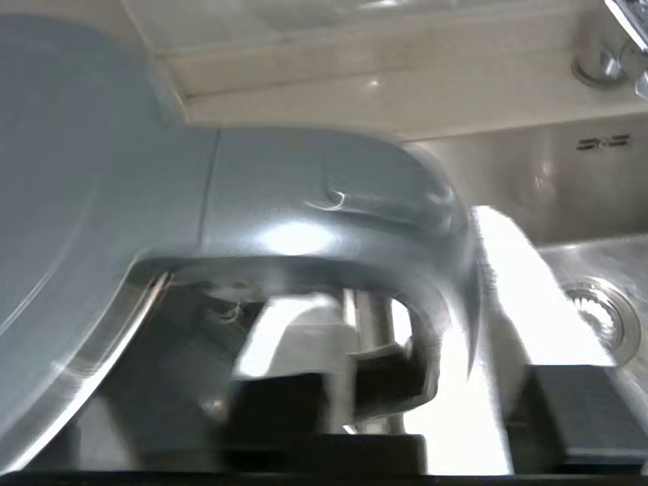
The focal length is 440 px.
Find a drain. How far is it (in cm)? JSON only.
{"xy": [605, 309], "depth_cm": 51.5}
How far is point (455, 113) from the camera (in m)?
0.39
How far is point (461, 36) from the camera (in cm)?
39.8
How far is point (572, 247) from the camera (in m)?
0.56
